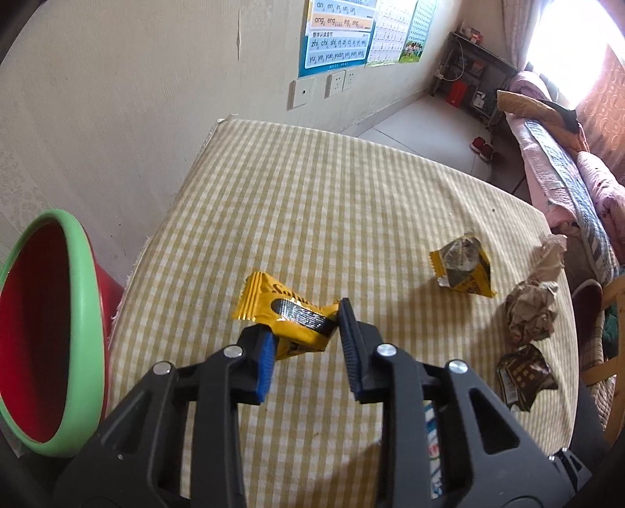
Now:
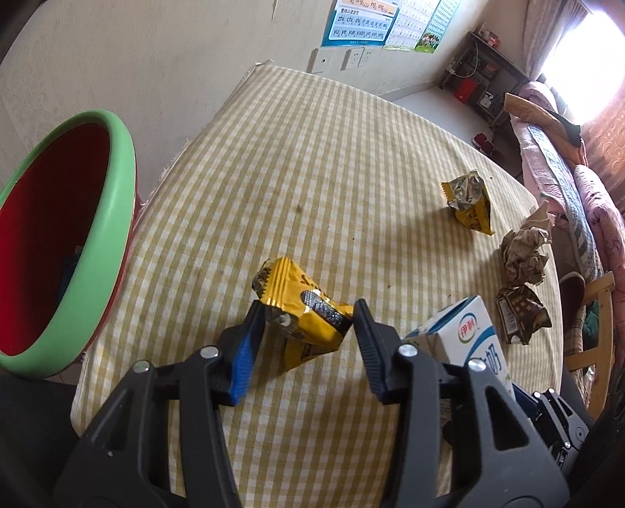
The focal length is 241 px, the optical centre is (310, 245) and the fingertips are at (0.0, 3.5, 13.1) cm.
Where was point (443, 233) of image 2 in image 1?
[433, 311]
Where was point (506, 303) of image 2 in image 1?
[506, 373]
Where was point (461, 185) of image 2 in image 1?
[454, 250]
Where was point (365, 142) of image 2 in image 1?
[338, 210]
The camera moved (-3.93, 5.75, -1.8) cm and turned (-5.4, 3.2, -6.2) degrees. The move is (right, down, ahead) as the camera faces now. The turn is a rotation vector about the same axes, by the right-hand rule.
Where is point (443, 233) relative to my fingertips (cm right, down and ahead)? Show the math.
In image 1: (433, 311)
Lens distortion: too large to triangulate
Depth: about 19.9 cm
Right of the camera: about 12.2 cm
Down from the camera: about -1.1 cm
From the fingertips = (right, down, depth) - fingertips = (12.2, -1.1, 19.9) - (0.0, 3.5, 13.1) = (12.2, -4.6, 6.8) cm
Is that point where the fingertips would close? no
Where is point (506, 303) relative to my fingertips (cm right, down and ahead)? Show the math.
In image 1: (506, 373)
Lens distortion: too large to triangulate
Depth: about 17.0 cm
Right of the camera: about 18.8 cm
Down from the camera: about 5.6 cm
From the fingertips = (right, down, depth) - fingertips = (18.8, 5.6, 17.0) - (0.0, 3.5, 13.1) = (18.8, 2.1, 3.9) cm
Is that point where the fingertips would close? no
